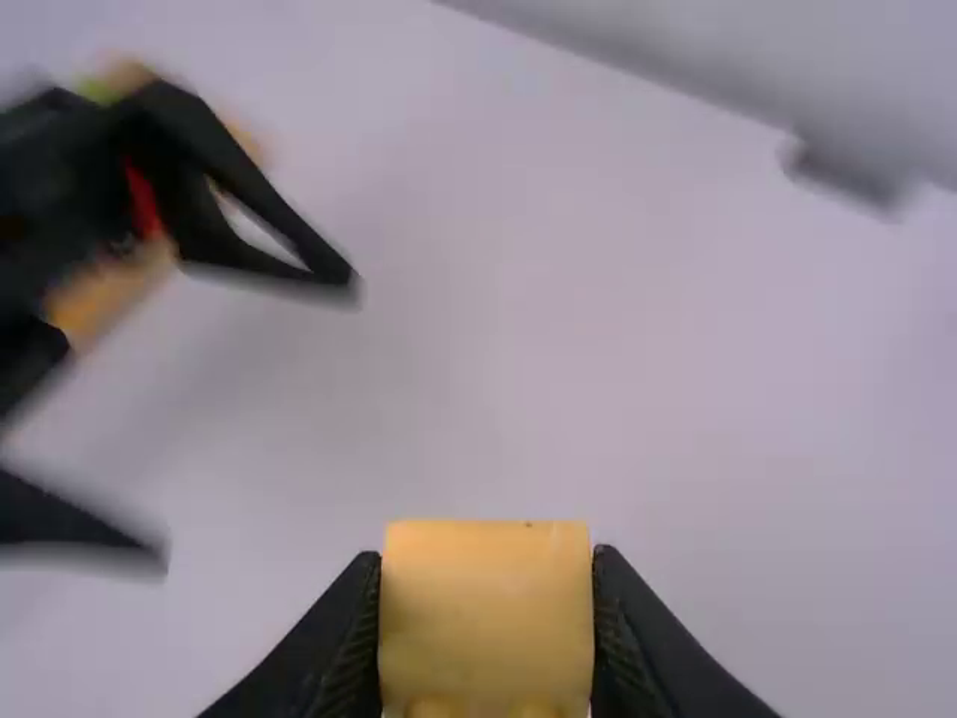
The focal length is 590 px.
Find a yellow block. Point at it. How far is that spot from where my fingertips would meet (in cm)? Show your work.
Where the fingertips would meet: at (484, 580), depth ≈ 9.5 cm
Yellow block: at (486, 634), depth ≈ 8.3 cm
Forward = object depth - fingertip depth = 8.3 - 9.5 = -1.2 cm
Right of the fingertips ≈ 0.0 cm
Down from the fingertips ≈ 0.3 cm
Straight-line distance = √(forward² + right² + down²) = √((-1.2)² + 0.0² + 0.3²) = 1.2 cm
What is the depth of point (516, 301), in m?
0.360
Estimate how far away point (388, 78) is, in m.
0.501
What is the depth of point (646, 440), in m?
0.298
